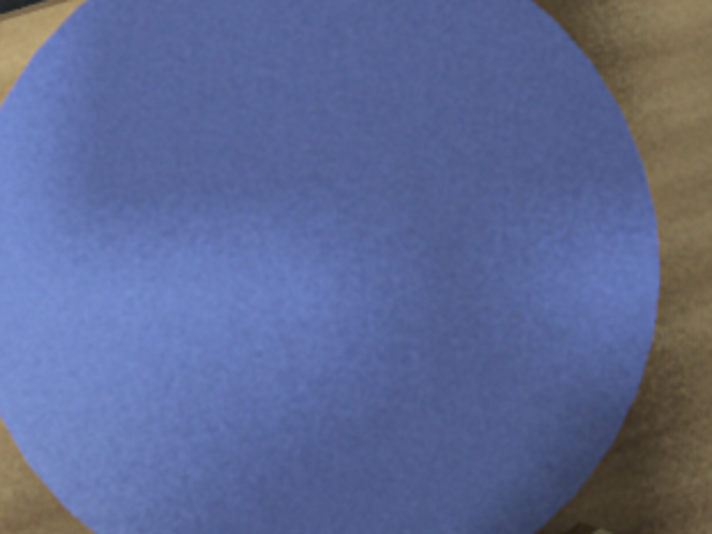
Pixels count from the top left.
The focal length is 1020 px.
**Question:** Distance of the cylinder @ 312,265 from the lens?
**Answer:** 8.7 cm

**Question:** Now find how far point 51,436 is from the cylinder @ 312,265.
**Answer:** 2.6 cm

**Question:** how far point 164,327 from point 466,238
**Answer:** 2.7 cm

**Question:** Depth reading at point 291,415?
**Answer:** 8.5 cm

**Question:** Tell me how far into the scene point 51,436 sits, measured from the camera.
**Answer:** 8.2 cm

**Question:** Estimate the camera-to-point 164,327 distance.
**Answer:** 8.4 cm

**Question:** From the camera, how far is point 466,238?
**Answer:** 8.9 cm

